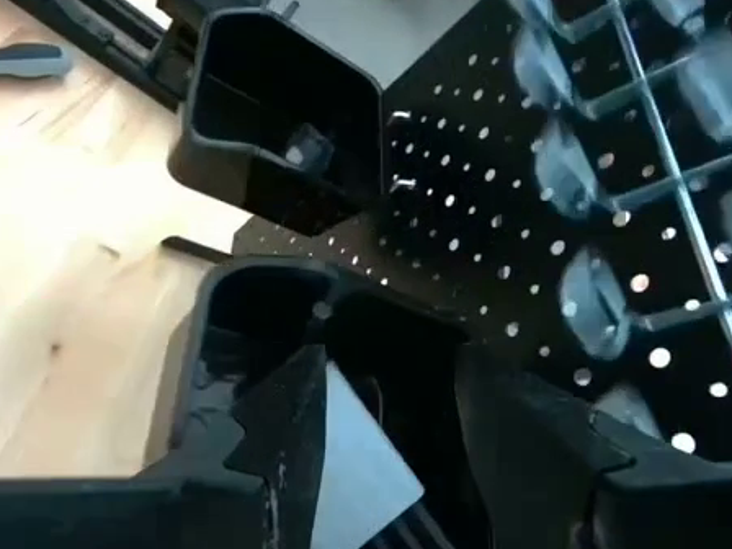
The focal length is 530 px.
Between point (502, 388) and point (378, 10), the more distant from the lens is point (378, 10).
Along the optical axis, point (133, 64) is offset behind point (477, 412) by 16.1 inches.
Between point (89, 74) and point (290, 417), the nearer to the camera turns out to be point (290, 417).
